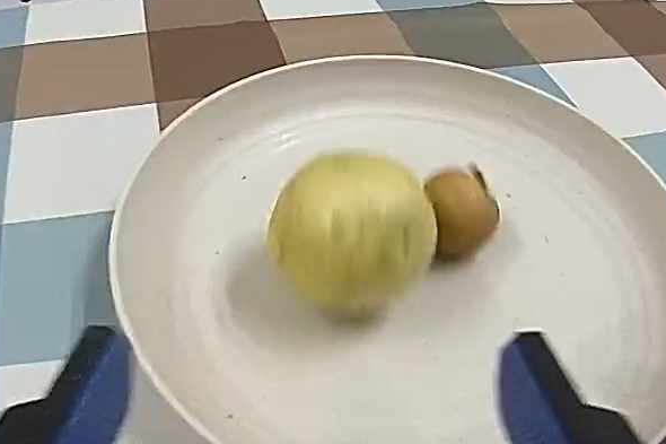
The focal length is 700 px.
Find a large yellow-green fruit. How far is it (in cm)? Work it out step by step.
Location: (353, 227)
Endpoints: (288, 278), (418, 181)
Size in pixels = sqrt((418 - 288)^2 + (278 - 181)^2) = 162 px
True size: about 4.8 cm
Depth = focal length * true size / size in pixels = 700 * 4.8 / 162 = 20.7 cm
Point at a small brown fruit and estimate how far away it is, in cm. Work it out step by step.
Location: (459, 197)
Endpoints: (456, 169), (472, 253)
Size in pixels = sqrt((472 - 456)^2 + (253 - 169)^2) = 86 px
True size: about 2.9 cm
Depth = focal length * true size / size in pixels = 700 * 2.9 / 86 = 23.6 cm
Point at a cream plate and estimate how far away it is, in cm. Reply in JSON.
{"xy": [378, 420], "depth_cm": 19.0}
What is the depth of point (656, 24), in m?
0.399
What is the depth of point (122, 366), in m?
0.110
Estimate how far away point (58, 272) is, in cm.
22.8
